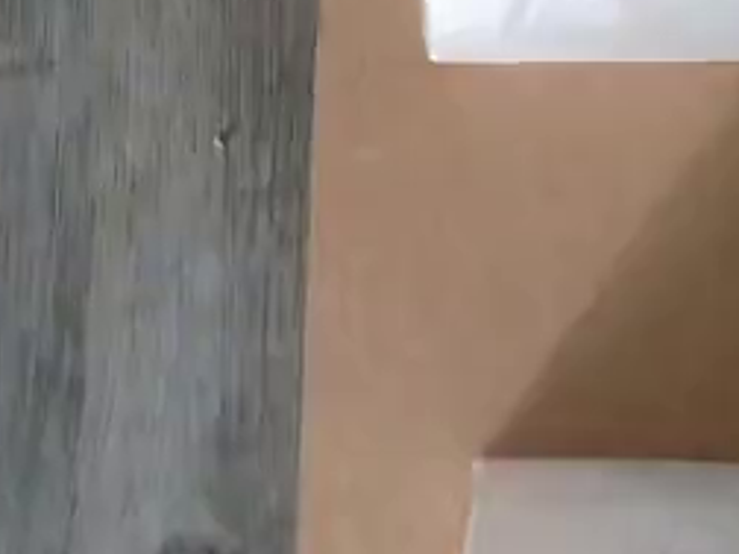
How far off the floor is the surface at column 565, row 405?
It's 7.2 cm up.
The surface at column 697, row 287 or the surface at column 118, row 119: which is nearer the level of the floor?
It's the surface at column 118, row 119.
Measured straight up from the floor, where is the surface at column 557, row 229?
Its height is 7.2 cm.
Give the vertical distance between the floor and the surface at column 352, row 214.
It's 7.0 cm up.
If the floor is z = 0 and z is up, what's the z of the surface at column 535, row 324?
Its height is 7.1 cm.
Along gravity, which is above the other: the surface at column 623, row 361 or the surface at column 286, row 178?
It's the surface at column 623, row 361.
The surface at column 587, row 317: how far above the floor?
Its height is 7.2 cm.
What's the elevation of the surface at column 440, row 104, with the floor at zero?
Its height is 7.1 cm.
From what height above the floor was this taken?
The camera is at 36.9 cm.
